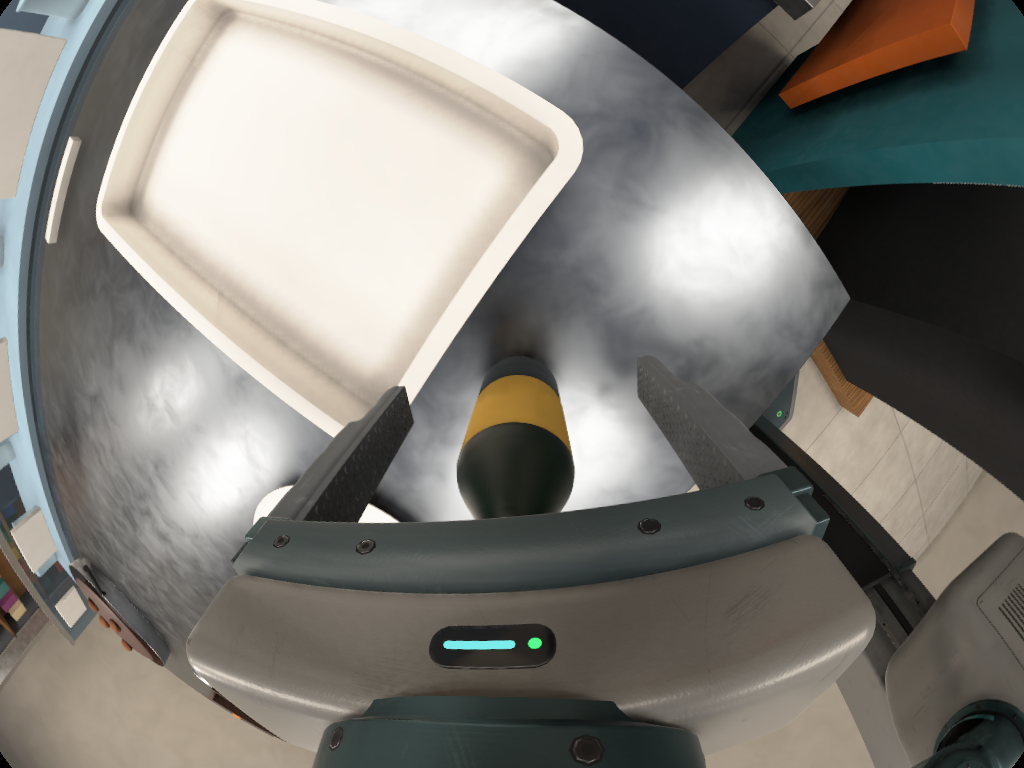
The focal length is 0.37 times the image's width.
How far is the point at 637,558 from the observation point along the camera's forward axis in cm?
6.0

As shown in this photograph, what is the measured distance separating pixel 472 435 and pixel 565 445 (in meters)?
0.052

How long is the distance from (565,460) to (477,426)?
0.054m

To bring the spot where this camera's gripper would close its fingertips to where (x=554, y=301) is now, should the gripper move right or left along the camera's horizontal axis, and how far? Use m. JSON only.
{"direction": "right", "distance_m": 0.030}

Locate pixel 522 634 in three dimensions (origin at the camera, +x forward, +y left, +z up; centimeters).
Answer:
(4.8, -0.2, -3.7)

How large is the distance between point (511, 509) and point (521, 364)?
15.5 centimetres

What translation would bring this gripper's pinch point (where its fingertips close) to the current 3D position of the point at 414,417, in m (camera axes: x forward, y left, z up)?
(0.143, 0.098, -0.028)

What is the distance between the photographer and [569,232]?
0.948ft

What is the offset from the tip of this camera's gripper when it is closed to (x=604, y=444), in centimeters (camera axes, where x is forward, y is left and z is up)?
(14.6, -8.3, -5.4)

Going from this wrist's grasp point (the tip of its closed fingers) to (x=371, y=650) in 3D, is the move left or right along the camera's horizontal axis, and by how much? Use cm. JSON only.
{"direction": "left", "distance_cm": 2.7}

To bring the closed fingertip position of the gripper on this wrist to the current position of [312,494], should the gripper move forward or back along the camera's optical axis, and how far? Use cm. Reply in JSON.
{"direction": "back", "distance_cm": 9.6}

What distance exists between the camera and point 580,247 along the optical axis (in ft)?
0.961

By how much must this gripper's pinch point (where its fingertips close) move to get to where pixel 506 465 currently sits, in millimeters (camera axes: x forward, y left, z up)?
(-27, 8, -35)

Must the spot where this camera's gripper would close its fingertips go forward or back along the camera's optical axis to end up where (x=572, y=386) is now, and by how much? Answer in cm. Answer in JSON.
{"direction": "forward", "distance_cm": 12.7}

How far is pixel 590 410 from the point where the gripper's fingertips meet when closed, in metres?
0.151

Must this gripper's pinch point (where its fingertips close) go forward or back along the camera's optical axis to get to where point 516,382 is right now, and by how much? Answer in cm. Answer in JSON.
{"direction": "forward", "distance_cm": 5.2}

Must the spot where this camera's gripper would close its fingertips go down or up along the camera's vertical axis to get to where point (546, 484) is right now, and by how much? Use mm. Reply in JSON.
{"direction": "down", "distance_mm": 45}

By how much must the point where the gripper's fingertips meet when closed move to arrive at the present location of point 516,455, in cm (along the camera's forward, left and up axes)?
(-2.3, 0.3, -3.1)

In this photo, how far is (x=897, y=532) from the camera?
4.993ft

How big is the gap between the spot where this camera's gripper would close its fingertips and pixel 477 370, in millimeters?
131
